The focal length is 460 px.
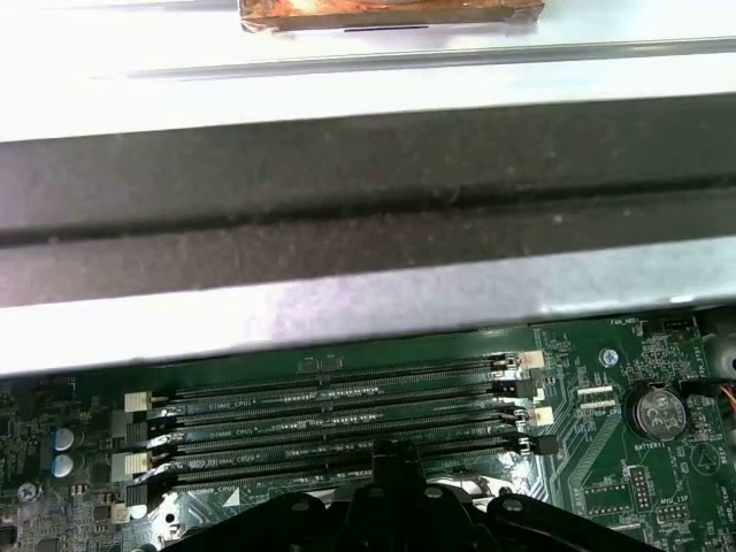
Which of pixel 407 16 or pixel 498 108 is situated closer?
pixel 498 108

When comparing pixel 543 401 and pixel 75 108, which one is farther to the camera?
pixel 75 108

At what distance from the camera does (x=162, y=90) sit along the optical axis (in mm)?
223

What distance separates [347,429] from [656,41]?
10.02 inches

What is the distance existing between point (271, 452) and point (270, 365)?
0.033 meters

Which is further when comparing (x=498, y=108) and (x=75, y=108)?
(x=75, y=108)

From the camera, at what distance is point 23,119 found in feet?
0.711

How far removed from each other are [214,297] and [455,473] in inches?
6.40

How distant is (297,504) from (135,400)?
0.083 m

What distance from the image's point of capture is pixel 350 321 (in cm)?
3.6

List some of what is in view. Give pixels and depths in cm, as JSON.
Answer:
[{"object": "case wall", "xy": [368, 173], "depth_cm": 3.7}]

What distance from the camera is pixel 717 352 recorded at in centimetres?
18.9

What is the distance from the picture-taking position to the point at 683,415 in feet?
0.587

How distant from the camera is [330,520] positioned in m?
0.103

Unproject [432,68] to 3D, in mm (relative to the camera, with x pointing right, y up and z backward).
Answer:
(33, 110, -233)

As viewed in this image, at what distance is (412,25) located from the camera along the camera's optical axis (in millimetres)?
236

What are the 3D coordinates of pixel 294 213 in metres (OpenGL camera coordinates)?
(-0.006, 0.005, -0.037)

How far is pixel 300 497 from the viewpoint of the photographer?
0.354 feet
